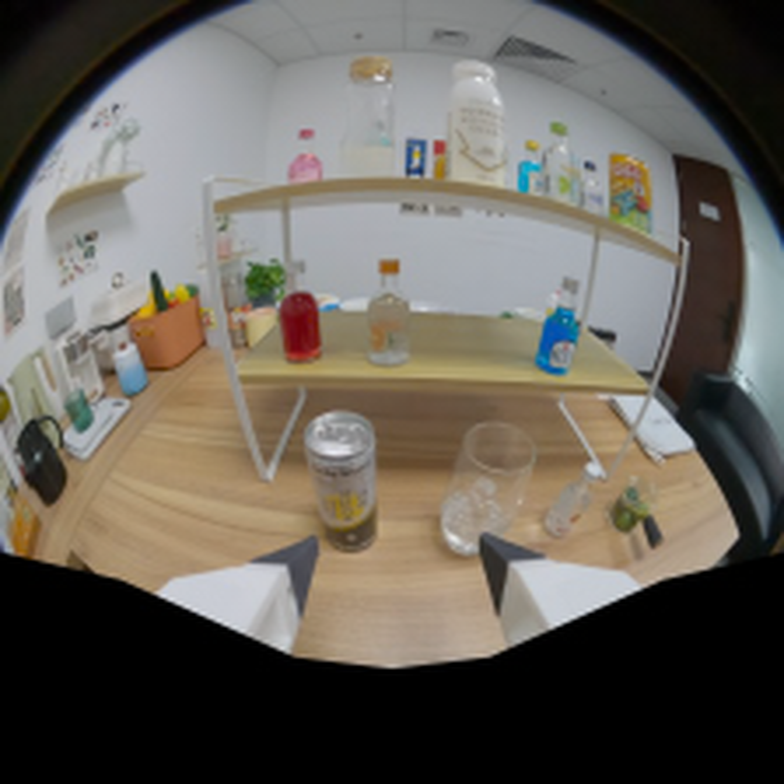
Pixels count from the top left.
Out of the blue bottle at (558, 334) and the green plant, the one further from the camera is the green plant.
Seen from the camera, of the red bottle at (302, 327) and the silver drink can the further one is the red bottle.
The silver drink can is roughly 4.7 cm across.
A straight line from the orange pot at (169, 330) to the green plant at (264, 281) would be 82.1 cm long.
